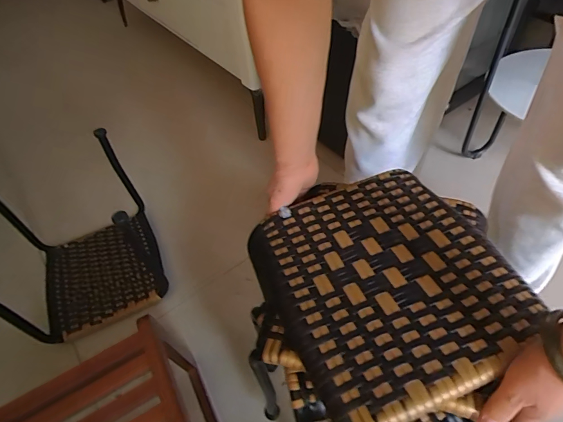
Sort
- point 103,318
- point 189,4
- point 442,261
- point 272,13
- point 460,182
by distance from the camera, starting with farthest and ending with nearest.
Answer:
point 189,4 > point 460,182 > point 103,318 > point 442,261 > point 272,13

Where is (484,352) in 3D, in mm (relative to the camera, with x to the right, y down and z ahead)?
(195, 136, 349)

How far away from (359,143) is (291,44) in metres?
0.337

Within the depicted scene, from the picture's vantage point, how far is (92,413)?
1.485 feet

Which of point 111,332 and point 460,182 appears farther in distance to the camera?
point 460,182

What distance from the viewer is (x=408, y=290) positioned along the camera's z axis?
40.3 cm

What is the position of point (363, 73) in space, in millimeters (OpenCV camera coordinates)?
(128, -215, 562)

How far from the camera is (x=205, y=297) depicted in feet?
2.758

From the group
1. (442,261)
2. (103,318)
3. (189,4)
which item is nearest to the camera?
(442,261)

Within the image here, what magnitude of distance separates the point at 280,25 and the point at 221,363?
655 mm

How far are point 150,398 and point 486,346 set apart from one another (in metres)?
0.387

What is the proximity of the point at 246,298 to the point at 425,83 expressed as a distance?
583 millimetres

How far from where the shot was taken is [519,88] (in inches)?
34.59

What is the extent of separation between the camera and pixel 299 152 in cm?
46.5

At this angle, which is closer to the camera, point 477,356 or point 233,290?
point 477,356

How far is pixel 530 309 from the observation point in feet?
1.239

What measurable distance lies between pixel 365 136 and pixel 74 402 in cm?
59.2

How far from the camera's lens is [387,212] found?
484 millimetres

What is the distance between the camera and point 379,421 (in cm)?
32.3

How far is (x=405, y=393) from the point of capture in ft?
1.087

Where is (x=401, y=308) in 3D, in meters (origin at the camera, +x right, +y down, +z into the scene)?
(0.130, 0.105, 0.390)

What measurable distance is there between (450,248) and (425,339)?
0.125 metres

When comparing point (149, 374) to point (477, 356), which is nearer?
point (477, 356)
